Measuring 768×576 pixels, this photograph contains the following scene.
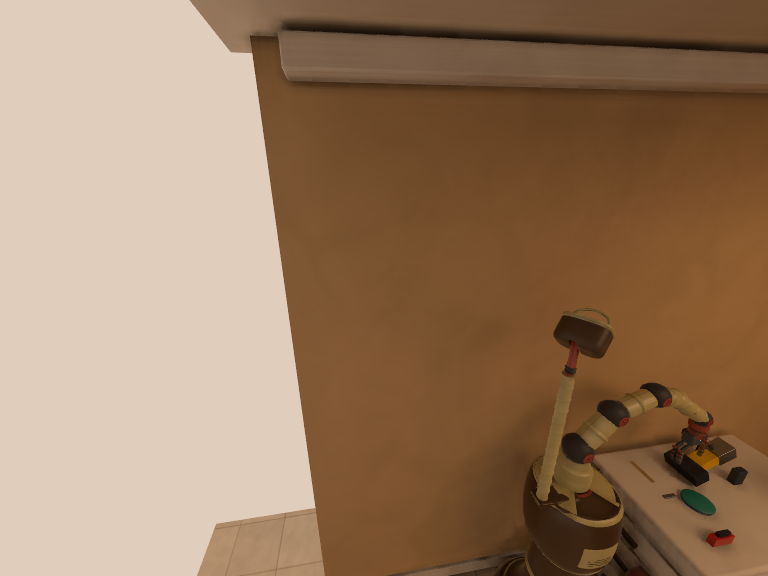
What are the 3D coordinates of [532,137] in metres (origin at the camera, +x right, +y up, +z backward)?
(0.586, 0.594, -1.141)

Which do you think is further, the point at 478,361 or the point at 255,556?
the point at 255,556

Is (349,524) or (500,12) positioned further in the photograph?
(349,524)

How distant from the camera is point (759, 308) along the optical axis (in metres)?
1.613

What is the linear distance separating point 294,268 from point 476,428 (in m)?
1.293

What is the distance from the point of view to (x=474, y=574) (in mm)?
1973

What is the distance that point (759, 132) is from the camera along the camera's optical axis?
1.273 m

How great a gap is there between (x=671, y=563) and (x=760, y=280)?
1.509 meters

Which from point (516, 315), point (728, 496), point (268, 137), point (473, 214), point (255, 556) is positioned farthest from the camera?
point (255, 556)

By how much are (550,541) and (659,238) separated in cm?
149.2

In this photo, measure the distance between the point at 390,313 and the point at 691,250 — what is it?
4.981 feet

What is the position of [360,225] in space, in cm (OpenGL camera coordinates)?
(-9.4, 25.0, -115.4)

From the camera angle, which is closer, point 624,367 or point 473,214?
point 473,214

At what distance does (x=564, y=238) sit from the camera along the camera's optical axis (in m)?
1.302

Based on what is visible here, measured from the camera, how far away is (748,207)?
1390 millimetres

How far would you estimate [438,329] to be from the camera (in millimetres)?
1359

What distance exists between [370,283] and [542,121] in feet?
3.053

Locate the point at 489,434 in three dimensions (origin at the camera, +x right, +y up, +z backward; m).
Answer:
(0.593, -0.823, -1.624)

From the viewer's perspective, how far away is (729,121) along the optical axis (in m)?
1.237

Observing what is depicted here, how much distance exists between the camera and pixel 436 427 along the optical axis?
1.551 meters

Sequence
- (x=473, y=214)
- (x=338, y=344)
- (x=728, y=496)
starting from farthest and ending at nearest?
(x=728, y=496) > (x=338, y=344) > (x=473, y=214)

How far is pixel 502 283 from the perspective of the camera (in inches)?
52.36

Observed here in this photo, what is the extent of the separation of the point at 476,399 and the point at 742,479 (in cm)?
151.6
